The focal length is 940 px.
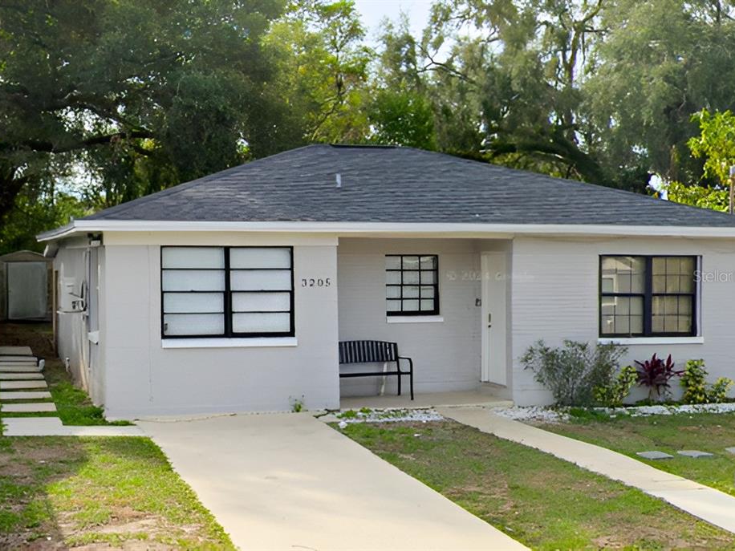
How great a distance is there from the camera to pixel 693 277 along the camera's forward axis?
612 inches

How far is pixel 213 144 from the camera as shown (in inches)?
922

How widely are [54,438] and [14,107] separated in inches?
568

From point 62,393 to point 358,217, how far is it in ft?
19.3

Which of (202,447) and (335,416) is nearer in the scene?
(202,447)

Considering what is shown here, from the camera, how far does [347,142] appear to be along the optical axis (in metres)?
33.8

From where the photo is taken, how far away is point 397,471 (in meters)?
9.83

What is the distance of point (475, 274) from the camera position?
15.9 meters

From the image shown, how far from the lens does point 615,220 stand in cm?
1485

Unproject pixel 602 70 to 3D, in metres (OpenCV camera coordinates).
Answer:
(8.15, -7.13, 32.66)

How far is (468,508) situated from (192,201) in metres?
6.94

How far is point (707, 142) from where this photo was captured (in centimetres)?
2343

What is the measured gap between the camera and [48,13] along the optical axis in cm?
2321

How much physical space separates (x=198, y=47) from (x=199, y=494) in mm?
17519

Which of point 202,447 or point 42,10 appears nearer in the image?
point 202,447

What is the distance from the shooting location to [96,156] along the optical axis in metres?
26.3

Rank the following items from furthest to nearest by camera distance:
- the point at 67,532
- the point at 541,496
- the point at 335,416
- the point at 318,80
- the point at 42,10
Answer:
1. the point at 318,80
2. the point at 42,10
3. the point at 335,416
4. the point at 541,496
5. the point at 67,532

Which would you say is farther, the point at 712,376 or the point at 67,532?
the point at 712,376

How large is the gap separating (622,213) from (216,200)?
21.4ft

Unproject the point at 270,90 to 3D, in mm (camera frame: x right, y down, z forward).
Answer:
(-2627, -5034, 25400)

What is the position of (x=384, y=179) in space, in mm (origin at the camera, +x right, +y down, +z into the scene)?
(291, -1630, 15866)

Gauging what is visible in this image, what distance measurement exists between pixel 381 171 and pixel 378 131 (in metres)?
16.5

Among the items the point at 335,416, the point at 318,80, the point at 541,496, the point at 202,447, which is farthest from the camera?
the point at 318,80
